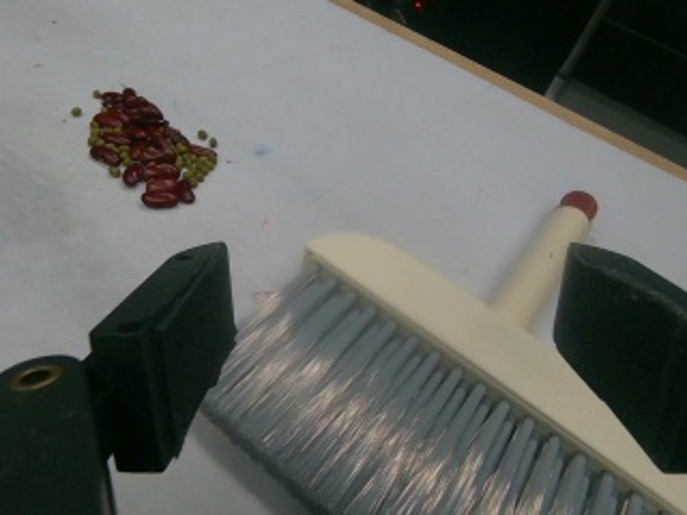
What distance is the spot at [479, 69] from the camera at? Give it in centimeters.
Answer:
51.8
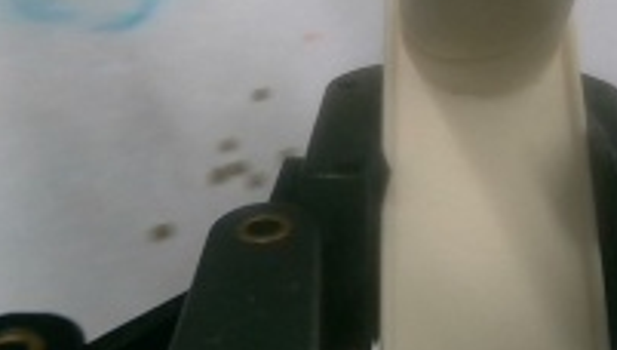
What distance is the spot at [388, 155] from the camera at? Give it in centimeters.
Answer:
8.9
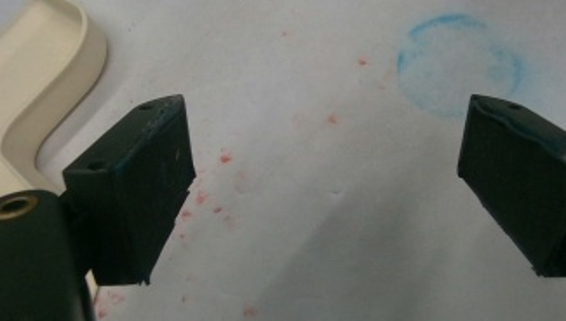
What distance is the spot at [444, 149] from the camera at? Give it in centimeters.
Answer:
13.0
